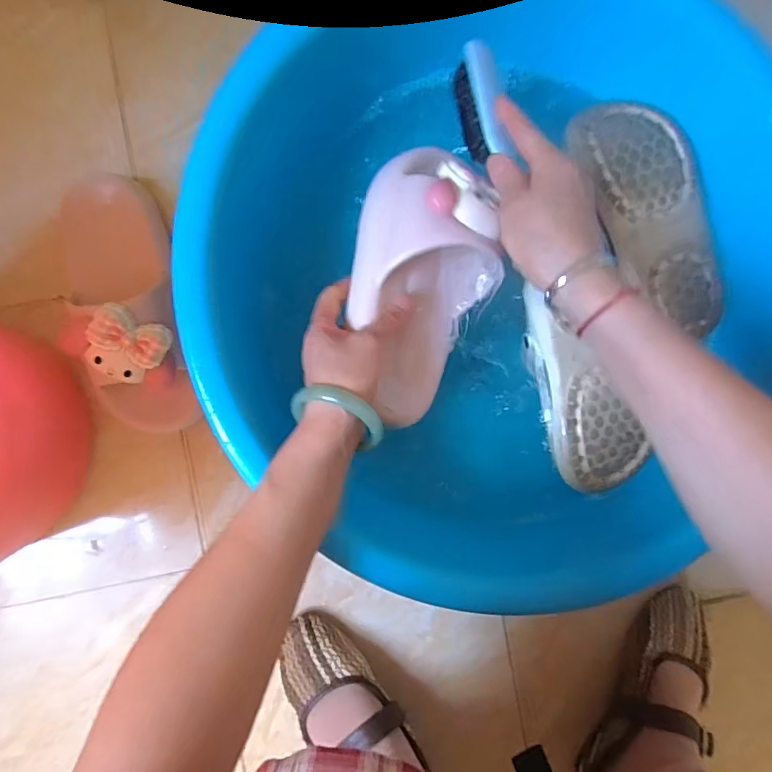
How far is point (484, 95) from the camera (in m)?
0.336
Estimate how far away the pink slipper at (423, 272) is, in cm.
38.1
